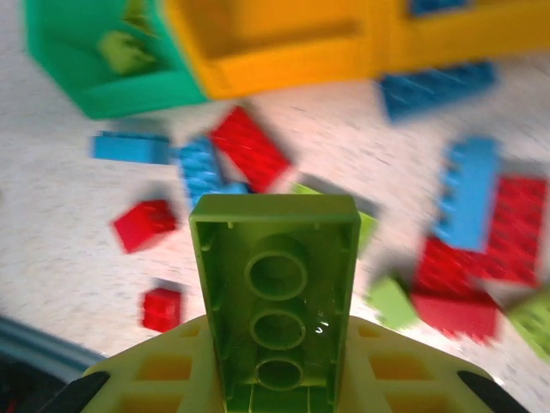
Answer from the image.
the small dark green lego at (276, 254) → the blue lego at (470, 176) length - 16.9 centimetres.
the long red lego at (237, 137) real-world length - 6.0 centimetres.
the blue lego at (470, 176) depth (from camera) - 19.0 centimetres.
